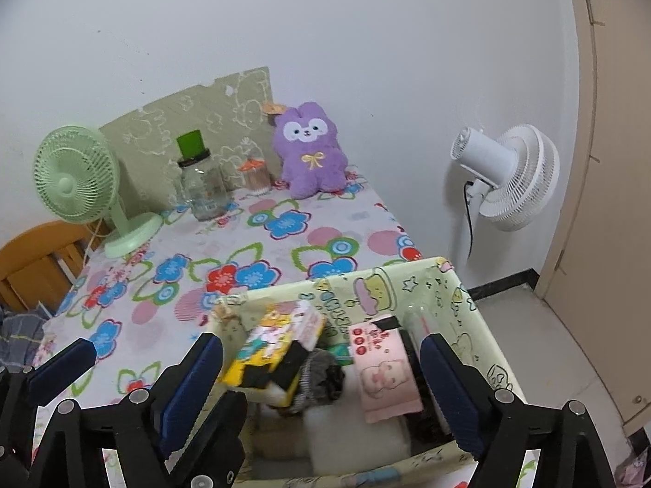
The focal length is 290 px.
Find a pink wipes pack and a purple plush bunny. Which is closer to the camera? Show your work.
Pink wipes pack: at (388, 389), depth ≈ 18.2 cm
Purple plush bunny: at (313, 160), depth ≈ 53.6 cm
Compare the depths: 18.2 < 53.6
Answer: pink wipes pack
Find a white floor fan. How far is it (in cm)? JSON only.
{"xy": [514, 168], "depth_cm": 53.1}
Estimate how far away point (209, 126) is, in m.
0.579
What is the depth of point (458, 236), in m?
0.891
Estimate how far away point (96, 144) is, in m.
0.366
